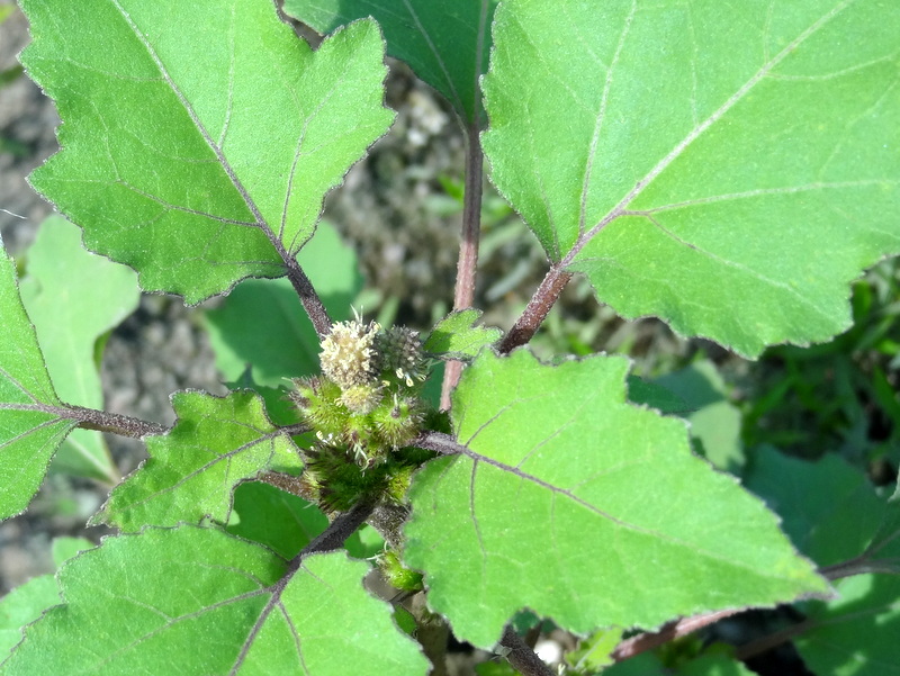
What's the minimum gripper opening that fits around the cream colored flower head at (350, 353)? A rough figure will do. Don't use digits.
ten millimetres
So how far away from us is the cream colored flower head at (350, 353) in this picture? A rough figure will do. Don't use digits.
one hundred eighty-five millimetres
